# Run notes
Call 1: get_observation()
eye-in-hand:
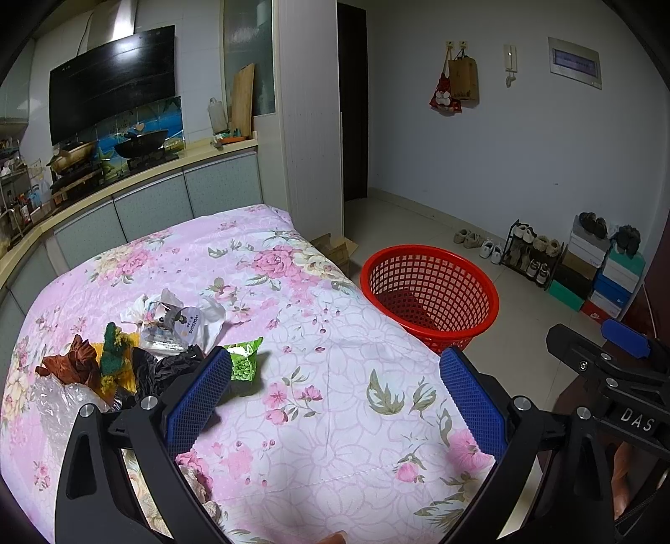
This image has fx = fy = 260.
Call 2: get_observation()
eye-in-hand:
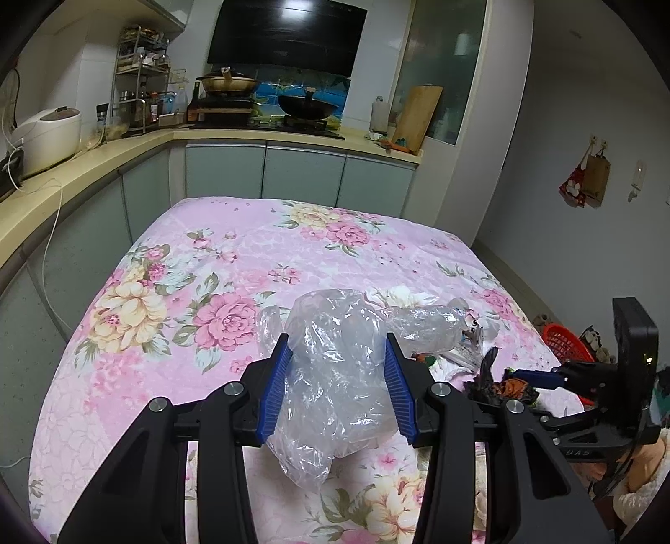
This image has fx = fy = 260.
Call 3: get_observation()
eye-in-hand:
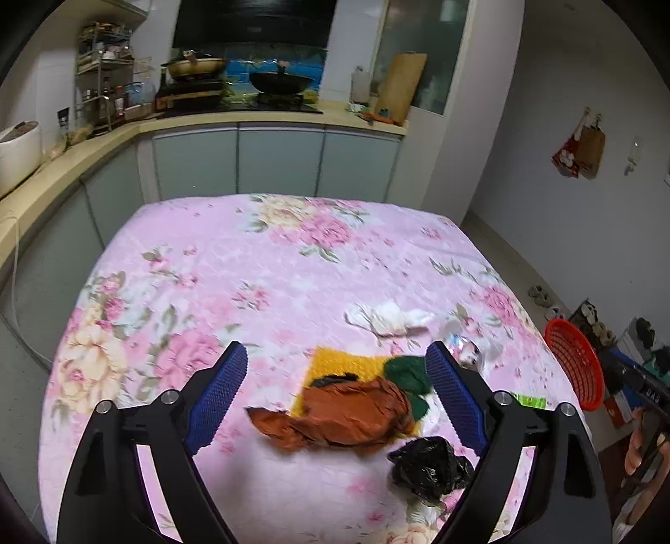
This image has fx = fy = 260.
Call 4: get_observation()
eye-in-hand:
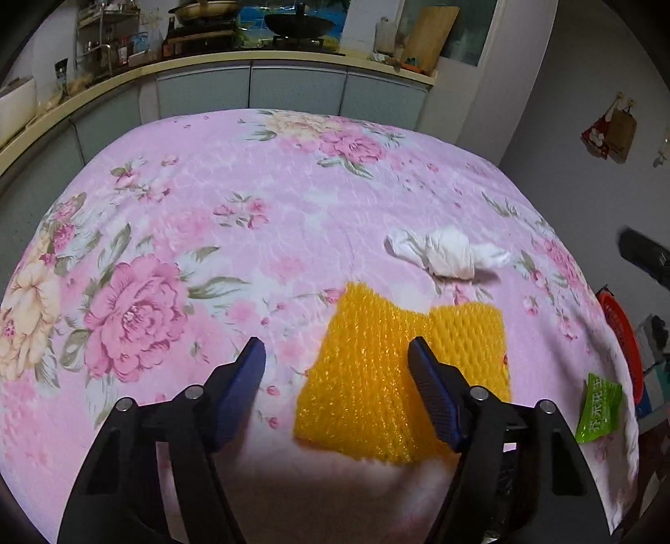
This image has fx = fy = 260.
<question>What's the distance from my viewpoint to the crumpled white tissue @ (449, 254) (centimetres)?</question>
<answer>It's about 16.4 centimetres away.</answer>
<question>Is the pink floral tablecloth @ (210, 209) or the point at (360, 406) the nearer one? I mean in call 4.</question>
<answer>The point at (360, 406).</answer>
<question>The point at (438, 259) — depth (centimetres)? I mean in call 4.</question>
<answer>Somewhere near 16.7 centimetres.</answer>
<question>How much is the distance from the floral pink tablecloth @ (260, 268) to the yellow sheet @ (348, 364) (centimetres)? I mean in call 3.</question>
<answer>The distance is about 16.5 centimetres.</answer>
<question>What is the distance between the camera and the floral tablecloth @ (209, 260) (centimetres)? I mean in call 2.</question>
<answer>Around 31.8 centimetres.</answer>
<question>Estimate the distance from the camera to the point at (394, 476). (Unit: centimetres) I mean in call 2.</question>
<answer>About 15.3 centimetres.</answer>
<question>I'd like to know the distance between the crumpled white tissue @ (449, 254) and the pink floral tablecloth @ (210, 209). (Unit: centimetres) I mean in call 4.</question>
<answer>Looks like 17.4 centimetres.</answer>
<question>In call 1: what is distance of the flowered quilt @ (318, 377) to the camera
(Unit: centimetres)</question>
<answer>That's 21.5 centimetres.</answer>
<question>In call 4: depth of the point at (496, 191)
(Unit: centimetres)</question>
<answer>Looks like 29.0 centimetres.</answer>
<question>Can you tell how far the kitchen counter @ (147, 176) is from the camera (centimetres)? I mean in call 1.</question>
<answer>I'd say 85.2 centimetres.</answer>
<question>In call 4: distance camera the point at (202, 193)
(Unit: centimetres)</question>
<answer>Close to 18.0 centimetres.</answer>
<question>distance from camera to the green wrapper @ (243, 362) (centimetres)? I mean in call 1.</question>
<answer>Around 20.2 centimetres.</answer>
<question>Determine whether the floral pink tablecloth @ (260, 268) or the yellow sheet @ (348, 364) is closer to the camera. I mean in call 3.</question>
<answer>I'd say the yellow sheet.</answer>
